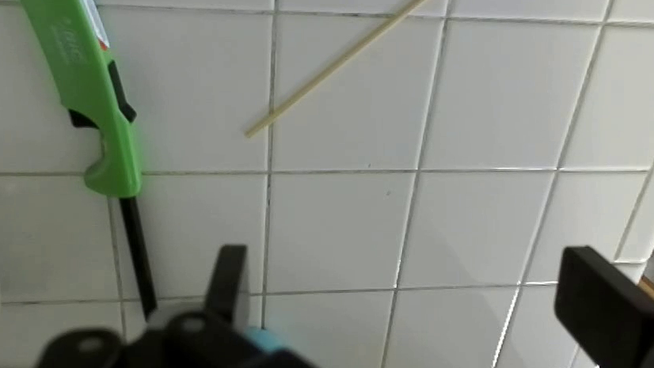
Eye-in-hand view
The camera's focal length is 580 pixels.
Can you tell how far pixel (613, 120) is from the camera?
Answer: 17.7 in
Not the pixel distance, the real one: how far is pixel (225, 204) from pixel (104, 249)?
Answer: 3.8 in
What distance is pixel (564, 81) from the camera at?
Answer: 16.7 in
